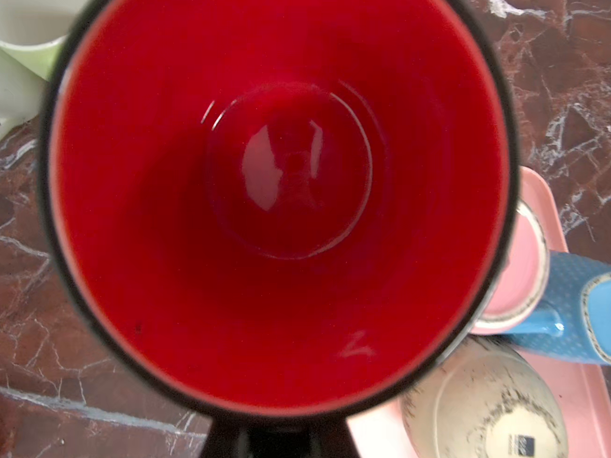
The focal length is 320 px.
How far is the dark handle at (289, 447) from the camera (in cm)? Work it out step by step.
True size ≈ 2.9 cm
Opposite edges: (202, 447), (355, 447)
Size in pixels = 355 − 202 = 153 px
Depth = focal length × true size ÷ size in pixels = 320 × 2.9 ÷ 153 = 6.1 cm
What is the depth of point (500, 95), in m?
0.06
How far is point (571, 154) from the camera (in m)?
0.32
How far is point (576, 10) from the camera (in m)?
0.35
